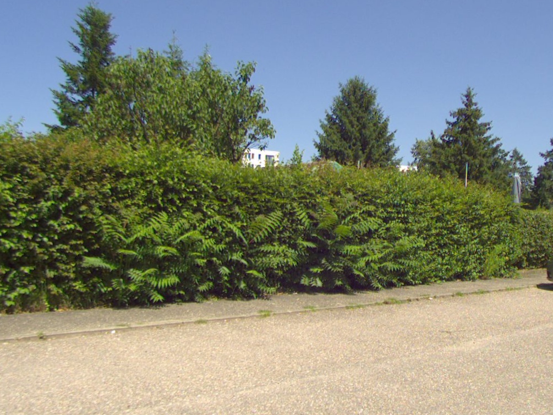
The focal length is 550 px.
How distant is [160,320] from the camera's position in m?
7.19

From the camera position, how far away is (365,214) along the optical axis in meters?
11.1

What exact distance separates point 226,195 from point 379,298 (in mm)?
3234

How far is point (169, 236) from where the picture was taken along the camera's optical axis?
856cm

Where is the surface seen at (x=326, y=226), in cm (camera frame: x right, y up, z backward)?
(98, -35, -1054)

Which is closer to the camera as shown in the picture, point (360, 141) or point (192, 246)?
point (192, 246)

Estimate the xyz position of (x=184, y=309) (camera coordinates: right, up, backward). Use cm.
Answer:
(-133, -142, -795)

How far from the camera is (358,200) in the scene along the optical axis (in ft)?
34.6

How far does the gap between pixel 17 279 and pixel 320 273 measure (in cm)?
518

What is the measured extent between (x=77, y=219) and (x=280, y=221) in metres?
3.61

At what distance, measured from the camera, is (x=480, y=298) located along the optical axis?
10.5m

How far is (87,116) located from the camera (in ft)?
34.1

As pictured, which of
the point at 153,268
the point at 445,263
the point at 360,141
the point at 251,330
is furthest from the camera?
the point at 360,141

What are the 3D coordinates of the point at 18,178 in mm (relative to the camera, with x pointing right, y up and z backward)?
(-3415, 365, -7533)

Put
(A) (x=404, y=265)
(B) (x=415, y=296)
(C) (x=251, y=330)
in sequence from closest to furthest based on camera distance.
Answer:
(C) (x=251, y=330)
(B) (x=415, y=296)
(A) (x=404, y=265)

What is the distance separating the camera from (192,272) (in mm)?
8753

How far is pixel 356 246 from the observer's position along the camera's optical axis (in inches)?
401

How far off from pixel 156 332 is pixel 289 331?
1640 millimetres

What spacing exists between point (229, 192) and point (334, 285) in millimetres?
2860

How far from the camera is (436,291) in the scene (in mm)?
10644

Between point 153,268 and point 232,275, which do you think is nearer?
point 153,268

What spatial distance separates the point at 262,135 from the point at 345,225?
2.85 m

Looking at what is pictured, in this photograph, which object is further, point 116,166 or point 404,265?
point 404,265
